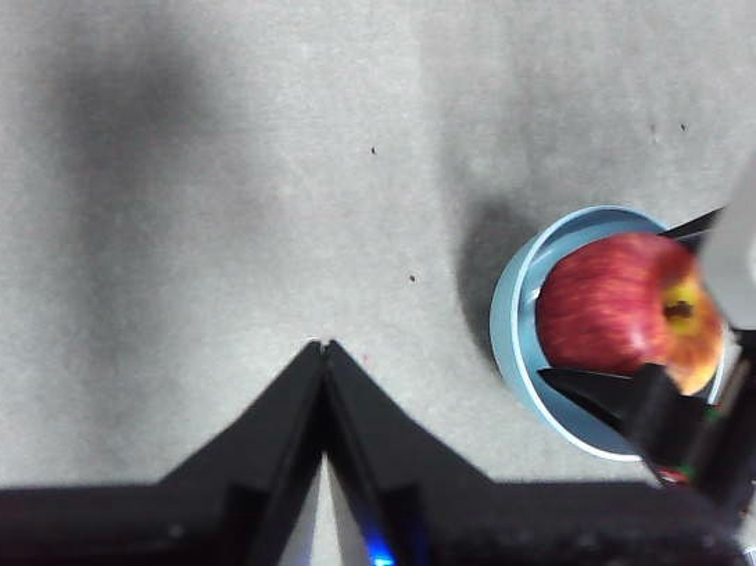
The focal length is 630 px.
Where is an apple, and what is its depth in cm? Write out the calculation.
Location: (624, 303)
Edges: (619, 373), (648, 233)
Size in the image = sqrt((648 - 619)**2 + (373 - 233)**2) = 143 px
Real size ~ 6.7 cm
Depth = focal length * real size / size in the image = 630 * 6.7 / 143 = 29.5 cm
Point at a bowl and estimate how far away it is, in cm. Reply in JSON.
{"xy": [520, 357], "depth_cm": 29.6}
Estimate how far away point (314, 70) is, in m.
0.344
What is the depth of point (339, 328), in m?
0.323
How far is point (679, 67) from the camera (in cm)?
41.7
